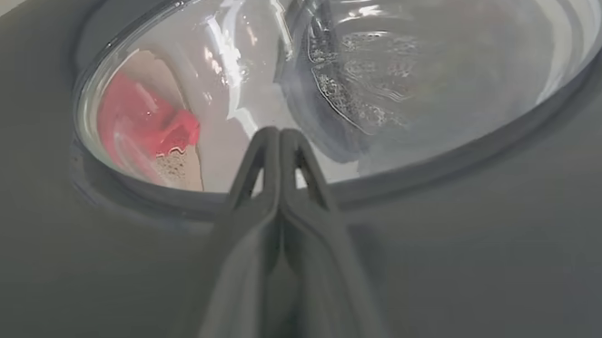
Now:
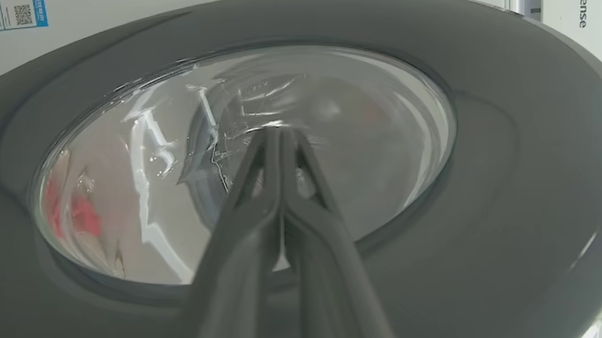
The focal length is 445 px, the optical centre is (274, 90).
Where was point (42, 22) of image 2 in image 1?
out of view
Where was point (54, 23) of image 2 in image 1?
out of view
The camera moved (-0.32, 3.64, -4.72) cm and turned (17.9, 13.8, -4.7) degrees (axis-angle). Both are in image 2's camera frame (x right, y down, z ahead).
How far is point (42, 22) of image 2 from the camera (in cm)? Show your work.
Same point in image 1: out of view, so can't triangulate
Depth ~ 54.5 cm
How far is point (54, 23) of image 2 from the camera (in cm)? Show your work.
Same point in image 1: out of view, so can't triangulate
Depth ~ 54.2 cm
